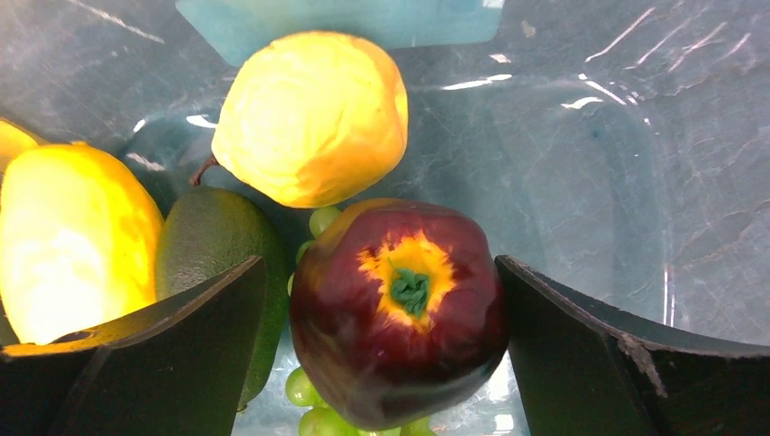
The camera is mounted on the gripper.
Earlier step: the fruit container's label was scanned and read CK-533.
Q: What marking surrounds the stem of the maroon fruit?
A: A yellow-orange star-like patch surrounds its green stem.
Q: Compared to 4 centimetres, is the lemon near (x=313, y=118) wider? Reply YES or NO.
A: YES
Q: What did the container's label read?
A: CK-533
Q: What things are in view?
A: There are yellow fruits, a dark green fruit, a dark maroon fruit, green grapes, a clear container and two dark gripper fingers.
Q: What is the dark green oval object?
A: It looks like an avocado.
